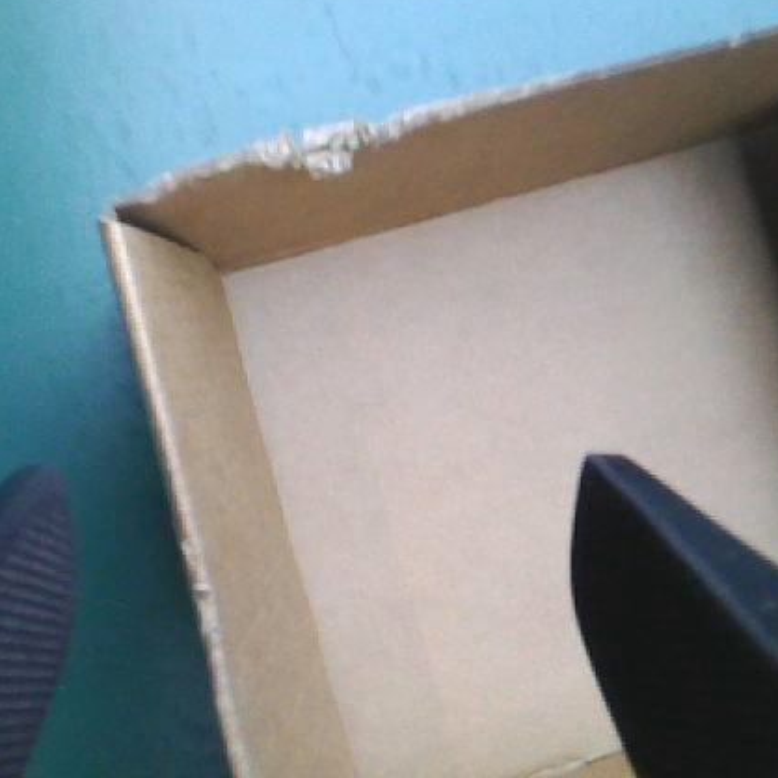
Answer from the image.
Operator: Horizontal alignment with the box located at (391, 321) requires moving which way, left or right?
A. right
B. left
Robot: A. right
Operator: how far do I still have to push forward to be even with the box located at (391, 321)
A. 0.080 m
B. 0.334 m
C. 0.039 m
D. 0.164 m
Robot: D. 0.164 m
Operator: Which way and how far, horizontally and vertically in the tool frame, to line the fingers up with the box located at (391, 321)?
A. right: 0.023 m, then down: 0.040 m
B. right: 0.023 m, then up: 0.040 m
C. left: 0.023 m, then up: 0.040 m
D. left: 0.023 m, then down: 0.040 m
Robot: A. right: 0.023 m, then down: 0.040 m
